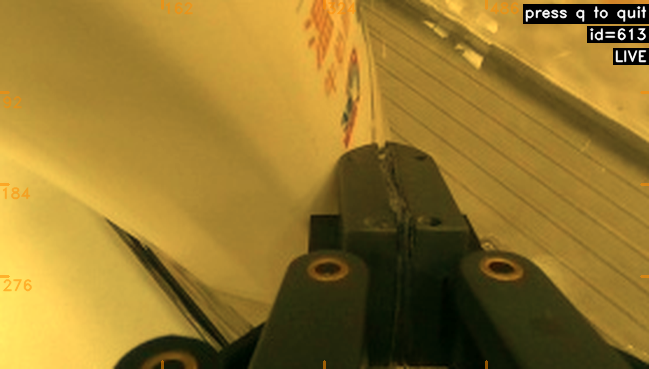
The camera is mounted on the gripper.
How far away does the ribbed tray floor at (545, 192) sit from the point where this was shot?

Looks like 0.182 m.

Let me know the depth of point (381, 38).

Roughly 0.222 m from the viewpoint.

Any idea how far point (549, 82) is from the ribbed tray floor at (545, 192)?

~0.049 m

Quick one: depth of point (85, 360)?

Depth: 0.183 m.

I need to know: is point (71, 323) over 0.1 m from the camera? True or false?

true

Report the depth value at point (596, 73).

Roughly 0.182 m from the viewpoint.

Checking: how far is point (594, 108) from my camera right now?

It's about 0.192 m away.

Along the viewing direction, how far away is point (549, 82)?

Maybe 0.200 m.

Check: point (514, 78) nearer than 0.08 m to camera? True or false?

false

